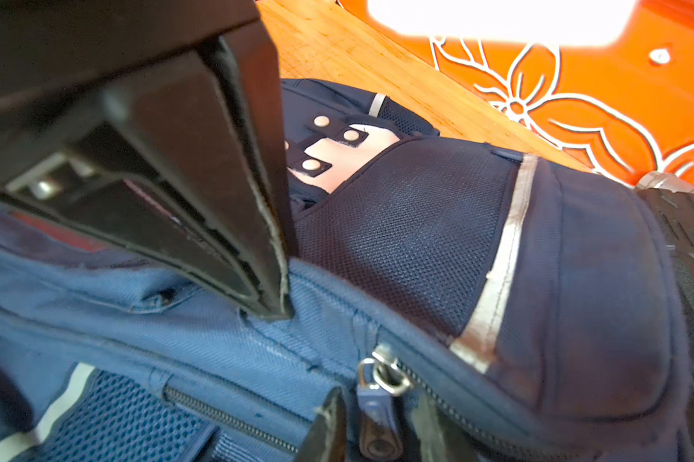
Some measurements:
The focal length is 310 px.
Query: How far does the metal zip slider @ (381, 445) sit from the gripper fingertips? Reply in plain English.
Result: Right now, the metal zip slider @ (381, 445) is 1.0 in from the gripper tips.
